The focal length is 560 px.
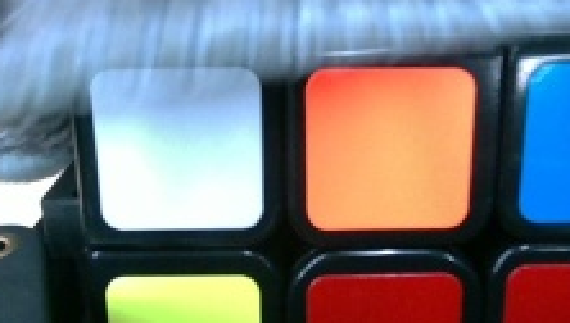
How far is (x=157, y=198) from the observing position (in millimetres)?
68

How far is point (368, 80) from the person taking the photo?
63 millimetres

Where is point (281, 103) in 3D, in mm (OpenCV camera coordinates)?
(0, -7, 65)

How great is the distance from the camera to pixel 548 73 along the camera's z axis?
6.0cm

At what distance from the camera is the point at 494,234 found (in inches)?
2.67

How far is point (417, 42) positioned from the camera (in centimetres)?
6.2

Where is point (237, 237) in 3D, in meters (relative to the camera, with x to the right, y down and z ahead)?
(-0.006, 0.009, 0.069)

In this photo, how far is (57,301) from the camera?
7.3cm

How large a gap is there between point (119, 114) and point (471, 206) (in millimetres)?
43

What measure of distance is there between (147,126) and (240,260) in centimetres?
2.0

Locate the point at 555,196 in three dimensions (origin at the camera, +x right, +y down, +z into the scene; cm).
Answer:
(3.2, 0.4, 6.4)

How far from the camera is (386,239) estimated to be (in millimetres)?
67

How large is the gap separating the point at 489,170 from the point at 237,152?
30mm

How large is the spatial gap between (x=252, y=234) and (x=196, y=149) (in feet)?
0.041

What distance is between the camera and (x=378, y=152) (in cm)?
6.4

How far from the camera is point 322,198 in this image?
66mm
